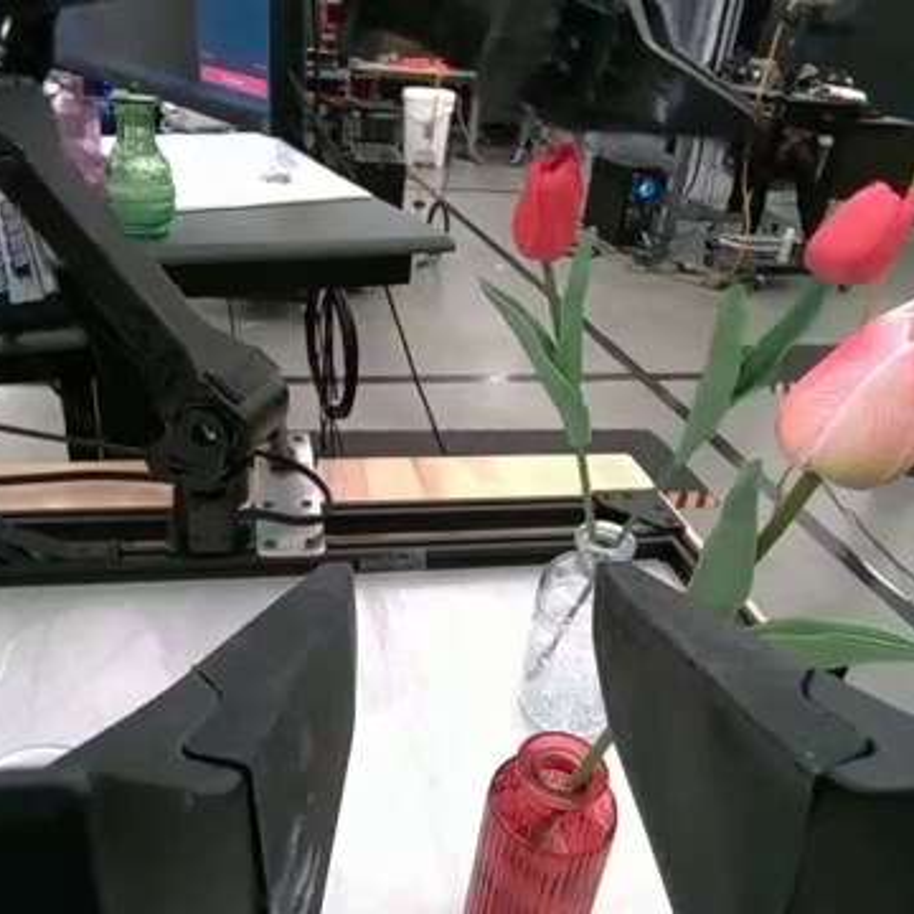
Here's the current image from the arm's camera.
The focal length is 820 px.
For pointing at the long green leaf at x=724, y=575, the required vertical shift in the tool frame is down.
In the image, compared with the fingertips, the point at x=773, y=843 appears lower.
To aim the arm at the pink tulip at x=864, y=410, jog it 3.7 inches right and 0.1 inches up.
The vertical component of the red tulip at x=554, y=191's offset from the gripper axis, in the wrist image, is 1.6 inches up.
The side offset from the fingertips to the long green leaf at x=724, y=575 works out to 3.1 inches right.
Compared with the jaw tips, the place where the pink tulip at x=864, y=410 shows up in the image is higher.
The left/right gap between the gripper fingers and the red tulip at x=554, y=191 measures 2.2 inches right.
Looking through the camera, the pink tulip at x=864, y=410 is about 7.2 inches away.
